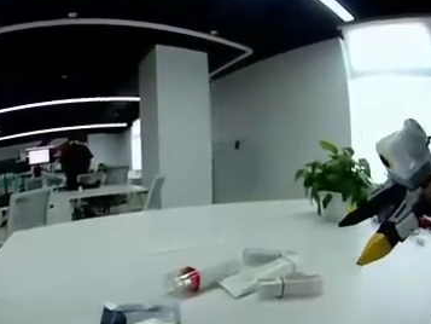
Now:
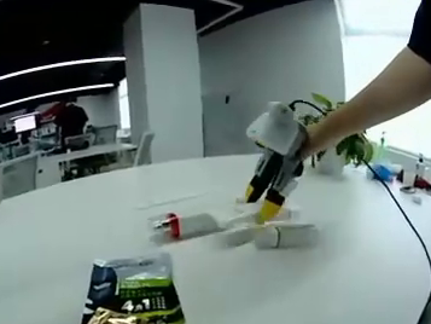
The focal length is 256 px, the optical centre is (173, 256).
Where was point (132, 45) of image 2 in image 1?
[146, 86]
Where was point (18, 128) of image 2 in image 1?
[32, 160]
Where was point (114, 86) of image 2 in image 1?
[127, 126]
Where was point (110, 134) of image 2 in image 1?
[121, 175]
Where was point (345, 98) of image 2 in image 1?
[351, 143]
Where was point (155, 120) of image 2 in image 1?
[166, 163]
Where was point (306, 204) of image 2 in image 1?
[311, 254]
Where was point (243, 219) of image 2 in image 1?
[249, 270]
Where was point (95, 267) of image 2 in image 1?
[106, 310]
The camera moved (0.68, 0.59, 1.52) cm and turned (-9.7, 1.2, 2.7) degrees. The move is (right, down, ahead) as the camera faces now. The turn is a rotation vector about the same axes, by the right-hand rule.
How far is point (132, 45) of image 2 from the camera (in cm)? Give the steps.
In image 1: (146, 86)
Lens distortion: too large to triangulate
Depth by eye ≈ 247.4 cm
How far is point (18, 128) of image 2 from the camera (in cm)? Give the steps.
In image 1: (32, 160)
Lens distortion: too large to triangulate
Depth by eye ≈ 402.6 cm
